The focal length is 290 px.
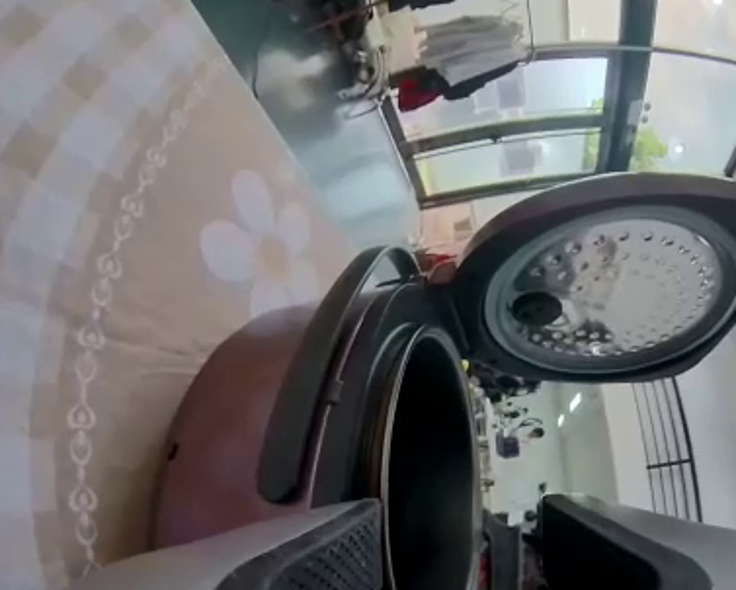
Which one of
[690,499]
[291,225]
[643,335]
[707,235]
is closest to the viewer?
[707,235]

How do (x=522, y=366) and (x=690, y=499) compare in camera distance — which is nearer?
(x=522, y=366)

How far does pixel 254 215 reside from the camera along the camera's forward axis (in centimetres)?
33.5

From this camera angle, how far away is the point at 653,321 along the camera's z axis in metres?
0.195

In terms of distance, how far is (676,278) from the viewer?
15.5 centimetres

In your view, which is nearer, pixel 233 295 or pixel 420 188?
pixel 233 295

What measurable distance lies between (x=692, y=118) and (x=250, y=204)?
429.3 cm

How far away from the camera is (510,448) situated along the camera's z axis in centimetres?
210.9

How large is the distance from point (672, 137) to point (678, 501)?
4811 mm

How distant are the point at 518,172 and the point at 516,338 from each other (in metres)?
3.711

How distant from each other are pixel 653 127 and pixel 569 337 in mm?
3933

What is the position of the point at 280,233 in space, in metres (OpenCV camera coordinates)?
(-0.105, -0.073, 0.369)

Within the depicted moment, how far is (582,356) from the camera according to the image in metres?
0.258

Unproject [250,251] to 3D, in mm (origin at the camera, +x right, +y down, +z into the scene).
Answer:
(-123, -47, 323)

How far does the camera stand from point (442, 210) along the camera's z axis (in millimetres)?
3730

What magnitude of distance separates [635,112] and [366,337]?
3876 millimetres

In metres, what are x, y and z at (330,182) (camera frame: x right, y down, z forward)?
(-0.276, -0.782, 2.138)

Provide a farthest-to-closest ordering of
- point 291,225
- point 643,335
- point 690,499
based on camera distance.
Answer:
point 690,499
point 291,225
point 643,335

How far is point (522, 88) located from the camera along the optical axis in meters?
2.473

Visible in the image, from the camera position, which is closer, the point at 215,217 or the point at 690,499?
the point at 215,217

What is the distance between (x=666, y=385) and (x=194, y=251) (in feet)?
17.622

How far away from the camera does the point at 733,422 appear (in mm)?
1927

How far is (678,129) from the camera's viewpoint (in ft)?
6.700
